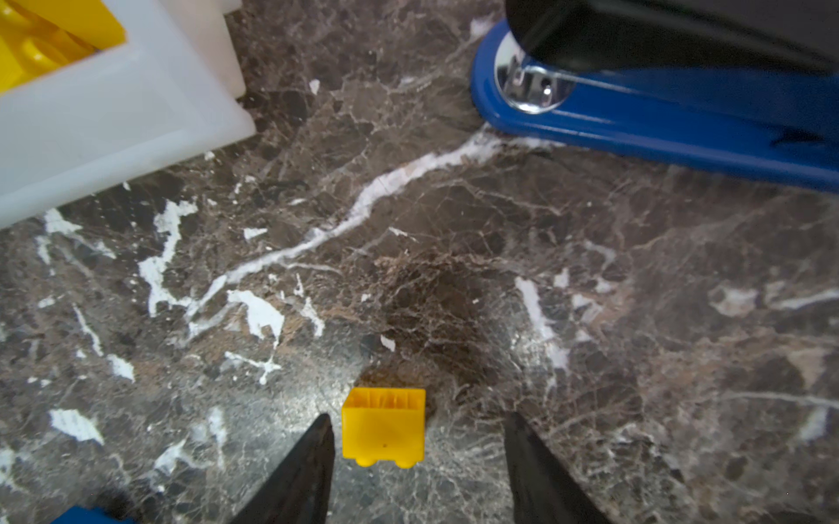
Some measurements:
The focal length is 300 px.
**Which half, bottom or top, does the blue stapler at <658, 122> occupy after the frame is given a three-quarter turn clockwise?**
top

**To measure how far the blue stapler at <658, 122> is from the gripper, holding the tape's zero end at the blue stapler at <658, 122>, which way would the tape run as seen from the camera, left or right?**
left

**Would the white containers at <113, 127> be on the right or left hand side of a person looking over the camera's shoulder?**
left

